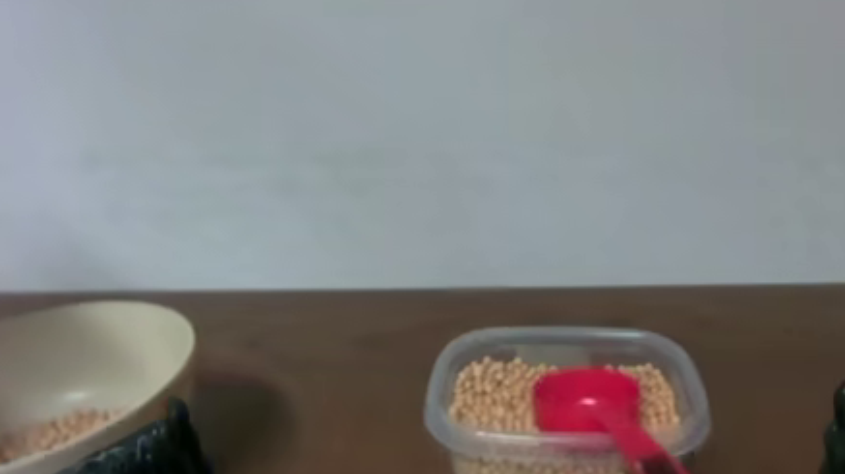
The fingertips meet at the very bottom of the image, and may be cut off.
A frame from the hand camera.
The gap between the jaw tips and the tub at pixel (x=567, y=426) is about 0.269 m.
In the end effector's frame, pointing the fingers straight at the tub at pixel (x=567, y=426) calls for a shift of 0.035 m to the right and 0.170 m down.
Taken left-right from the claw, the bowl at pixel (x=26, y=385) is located 0.300 m to the left.
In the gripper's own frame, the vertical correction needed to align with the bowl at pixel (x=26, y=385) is 0.174 m down.
